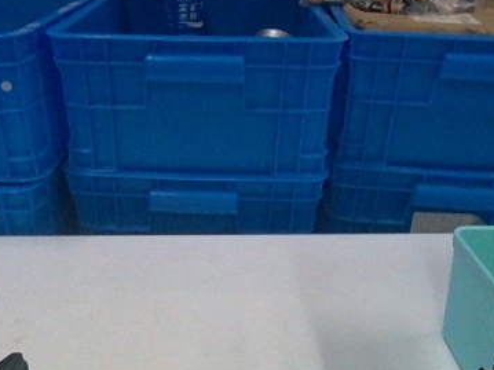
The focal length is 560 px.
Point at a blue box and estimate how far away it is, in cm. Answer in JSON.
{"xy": [223, 101], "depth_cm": 60.0}
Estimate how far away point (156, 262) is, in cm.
58.0
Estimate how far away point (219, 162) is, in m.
0.640
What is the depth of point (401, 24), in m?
0.701
